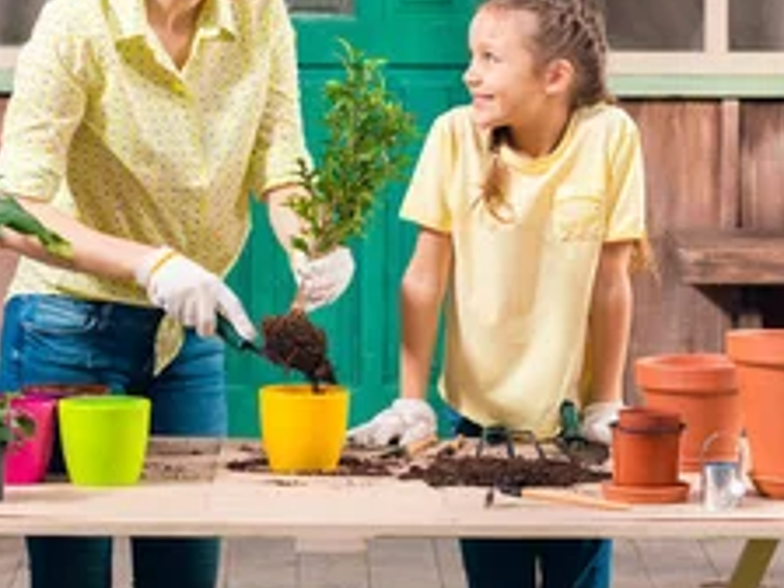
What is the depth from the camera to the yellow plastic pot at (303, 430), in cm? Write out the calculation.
Edges: (300, 383), (300, 476)
True size across the view ≈ 13.2 cm
Size in pixels = 476 - 383 = 93 px
Focal length ≈ 3110 px
Depth = focal length × true size / size in pixels = 3110 × 13.2 / 93 = 441.4 cm
